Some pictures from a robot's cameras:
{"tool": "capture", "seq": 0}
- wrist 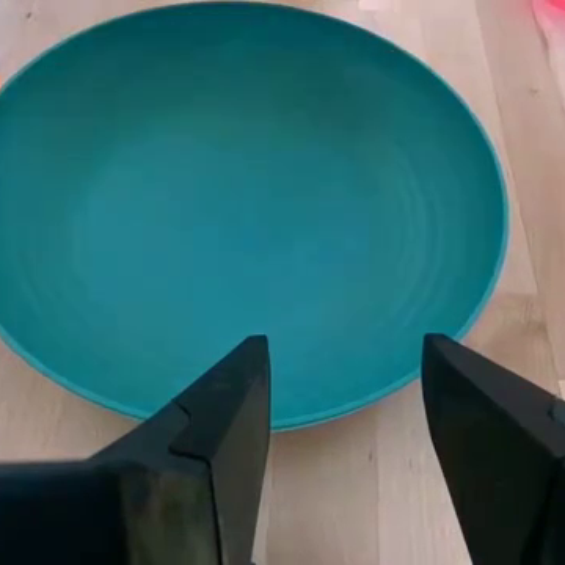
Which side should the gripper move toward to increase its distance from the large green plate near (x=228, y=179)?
right
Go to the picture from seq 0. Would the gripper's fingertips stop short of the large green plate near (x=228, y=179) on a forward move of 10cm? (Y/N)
Y
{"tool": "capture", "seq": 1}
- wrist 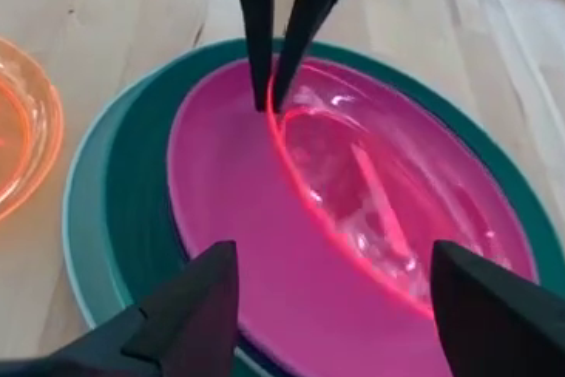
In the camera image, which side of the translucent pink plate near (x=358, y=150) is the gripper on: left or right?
left
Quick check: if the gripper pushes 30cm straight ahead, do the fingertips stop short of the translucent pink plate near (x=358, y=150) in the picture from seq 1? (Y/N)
N
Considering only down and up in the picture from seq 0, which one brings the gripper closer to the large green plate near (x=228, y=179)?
up
